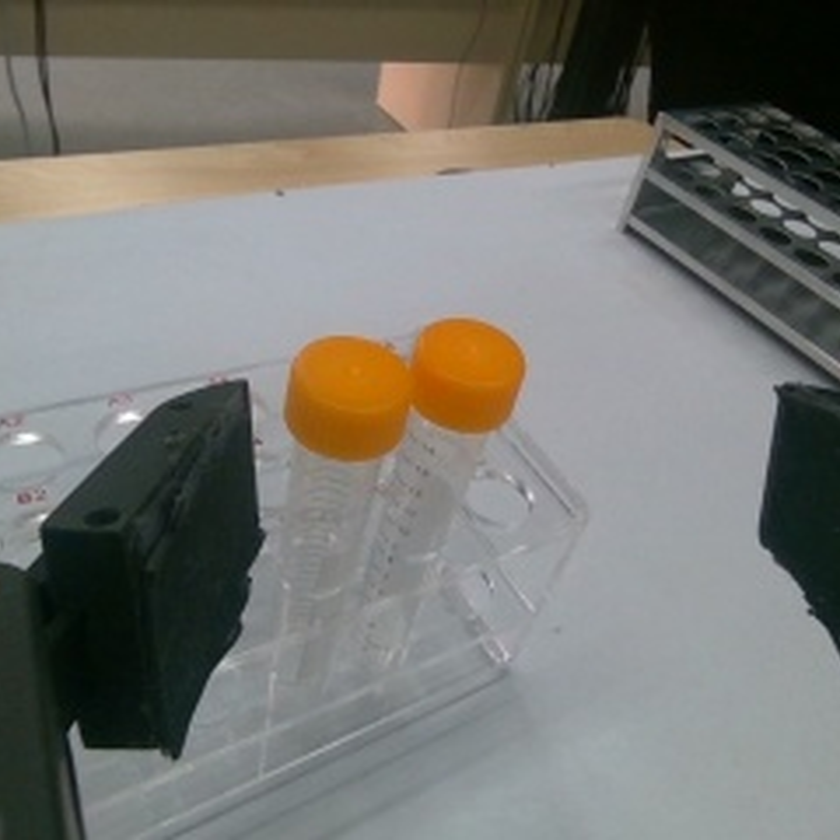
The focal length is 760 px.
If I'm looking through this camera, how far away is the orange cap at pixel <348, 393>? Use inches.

4.9

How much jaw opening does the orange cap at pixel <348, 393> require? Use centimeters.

2.0

